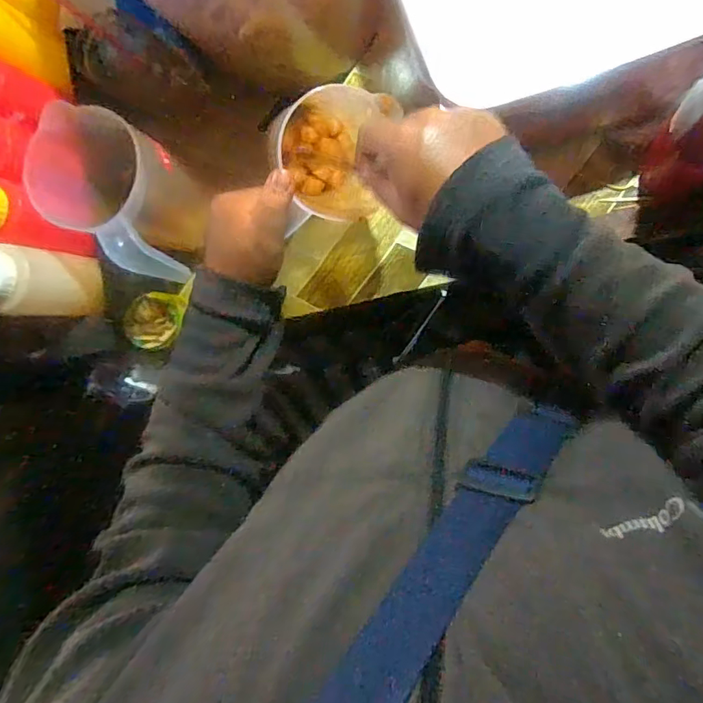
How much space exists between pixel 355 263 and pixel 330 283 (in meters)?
0.038

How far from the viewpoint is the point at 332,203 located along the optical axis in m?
0.538

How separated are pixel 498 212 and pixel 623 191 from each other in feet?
0.917

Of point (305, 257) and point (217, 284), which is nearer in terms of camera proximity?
point (217, 284)

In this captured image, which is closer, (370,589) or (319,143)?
(370,589)

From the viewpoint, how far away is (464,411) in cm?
34.4

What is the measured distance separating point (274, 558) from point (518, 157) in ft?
0.884

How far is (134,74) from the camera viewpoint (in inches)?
20.52

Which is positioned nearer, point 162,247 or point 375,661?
point 375,661

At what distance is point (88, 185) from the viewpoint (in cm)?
50.7

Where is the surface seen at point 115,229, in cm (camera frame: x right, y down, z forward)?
(-19.4, -10.8, 45.6)

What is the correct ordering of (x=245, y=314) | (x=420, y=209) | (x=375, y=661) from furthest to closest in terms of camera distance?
(x=245, y=314) → (x=420, y=209) → (x=375, y=661)

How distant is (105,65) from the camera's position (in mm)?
514

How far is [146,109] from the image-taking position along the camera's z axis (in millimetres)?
538

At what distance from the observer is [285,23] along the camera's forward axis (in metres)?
0.459

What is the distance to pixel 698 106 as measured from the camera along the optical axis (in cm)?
33.4

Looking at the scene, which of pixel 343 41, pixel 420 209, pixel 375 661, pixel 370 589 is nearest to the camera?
pixel 375 661

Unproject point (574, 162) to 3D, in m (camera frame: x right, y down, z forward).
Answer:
(0.234, -0.200, 0.474)

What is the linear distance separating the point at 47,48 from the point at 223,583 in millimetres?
542

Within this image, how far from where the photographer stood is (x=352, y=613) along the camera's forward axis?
23.0 cm

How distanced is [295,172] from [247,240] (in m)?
0.145

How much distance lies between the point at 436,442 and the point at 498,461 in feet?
0.144

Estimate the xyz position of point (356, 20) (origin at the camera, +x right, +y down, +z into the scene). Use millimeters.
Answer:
(6, -348, 496)
